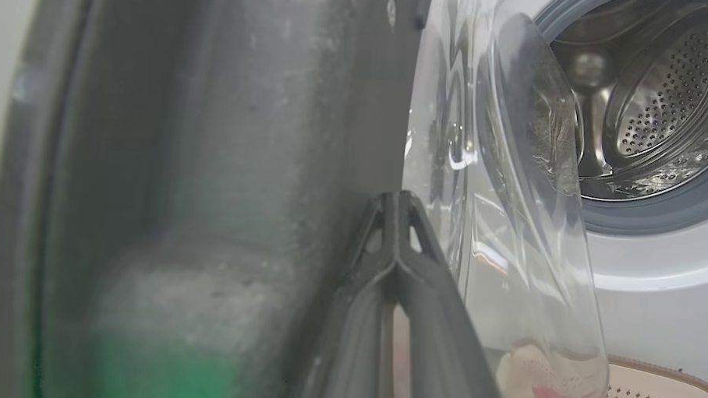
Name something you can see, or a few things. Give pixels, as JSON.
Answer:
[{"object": "door", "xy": [220, 145]}]

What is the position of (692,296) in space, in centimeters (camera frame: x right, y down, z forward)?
(46.3, 13.7, 47.2)

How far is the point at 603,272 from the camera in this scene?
52.0 centimetres

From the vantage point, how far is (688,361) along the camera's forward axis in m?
0.521

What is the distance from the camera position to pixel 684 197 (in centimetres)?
45.4

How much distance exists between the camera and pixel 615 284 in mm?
513

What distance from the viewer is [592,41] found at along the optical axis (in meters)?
0.703

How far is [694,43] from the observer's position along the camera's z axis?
632 mm

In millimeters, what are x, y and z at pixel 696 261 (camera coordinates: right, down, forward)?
(464, 87, 465)

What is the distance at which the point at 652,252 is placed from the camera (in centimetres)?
48.4

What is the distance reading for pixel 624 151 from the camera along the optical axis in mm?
777
